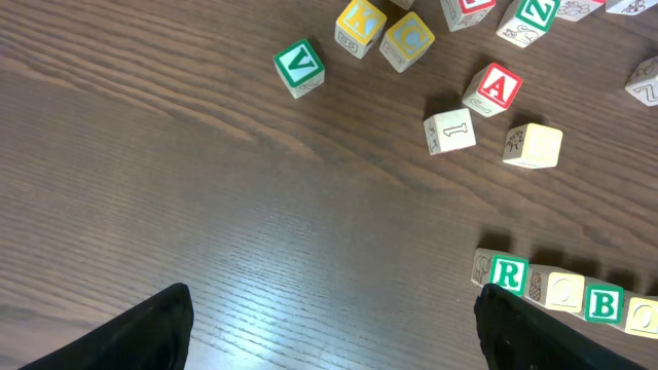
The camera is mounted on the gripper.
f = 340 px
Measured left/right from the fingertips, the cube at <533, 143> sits 0.161 metres right.
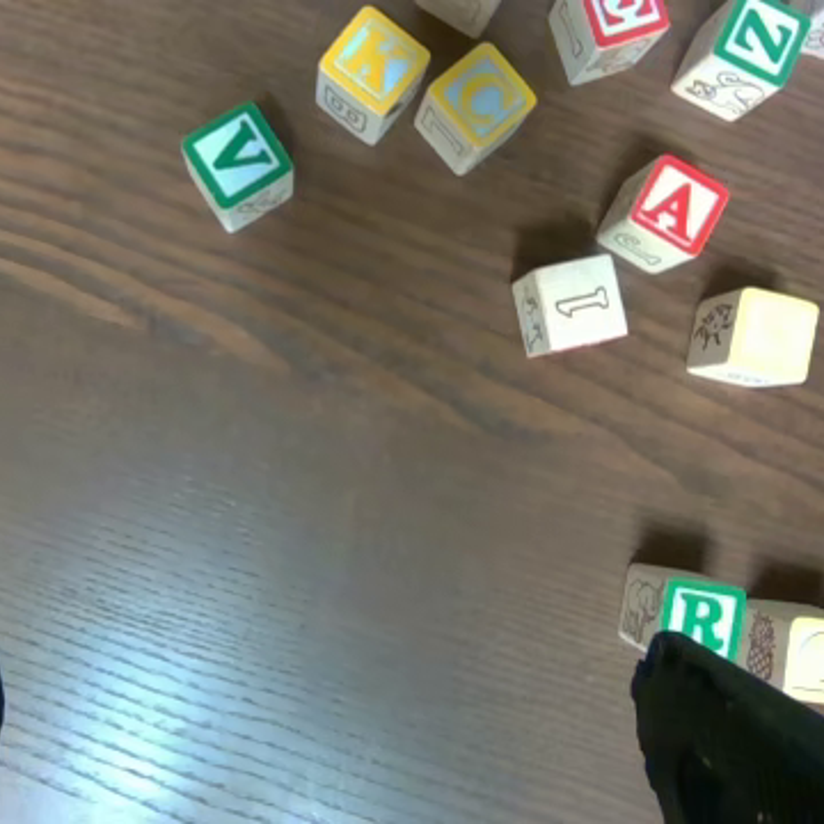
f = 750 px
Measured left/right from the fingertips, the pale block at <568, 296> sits 0.092 metres right.
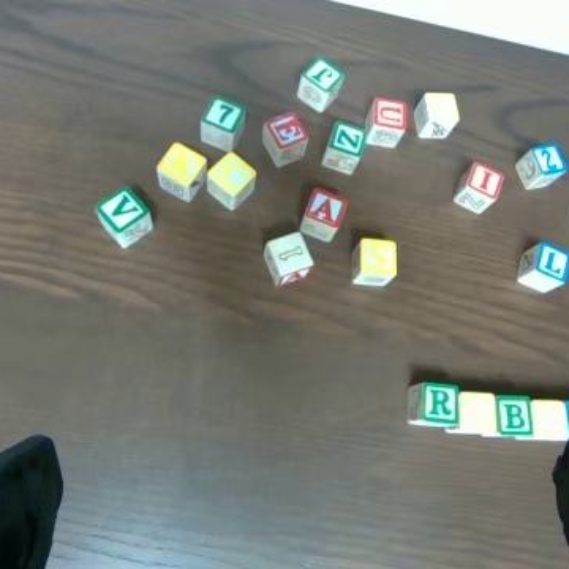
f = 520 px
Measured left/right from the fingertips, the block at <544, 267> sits 0.207 metres right.
